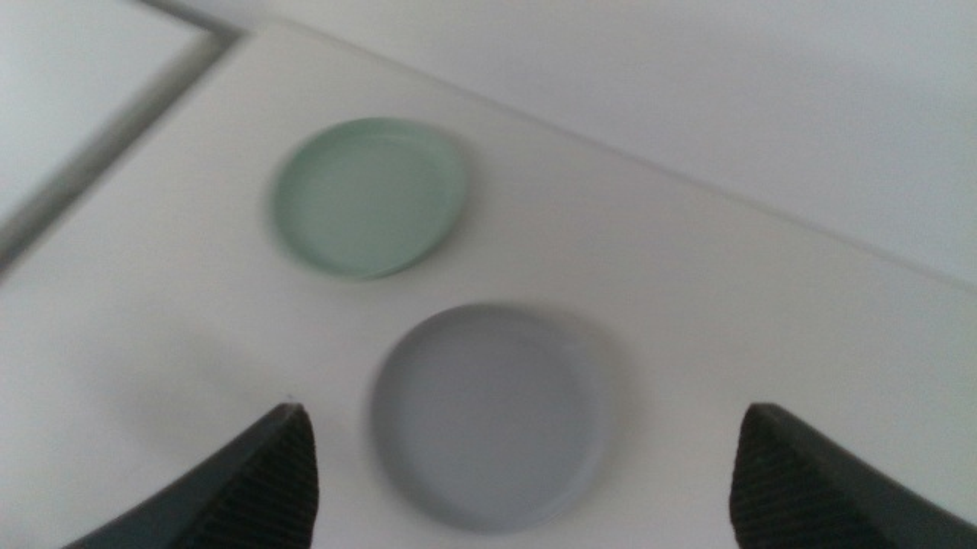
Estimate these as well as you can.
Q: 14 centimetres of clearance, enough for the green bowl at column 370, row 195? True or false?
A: False
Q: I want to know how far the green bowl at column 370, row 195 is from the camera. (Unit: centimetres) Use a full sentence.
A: Looking through the camera, the green bowl at column 370, row 195 is about 66.0 centimetres away.
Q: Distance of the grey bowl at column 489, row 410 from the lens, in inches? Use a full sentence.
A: The grey bowl at column 489, row 410 sits 20.8 inches from the camera.
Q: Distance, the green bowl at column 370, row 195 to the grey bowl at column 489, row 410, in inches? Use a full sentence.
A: The real-world distance between the green bowl at column 370, row 195 and the grey bowl at column 489, row 410 is approximately 9.9 inches.
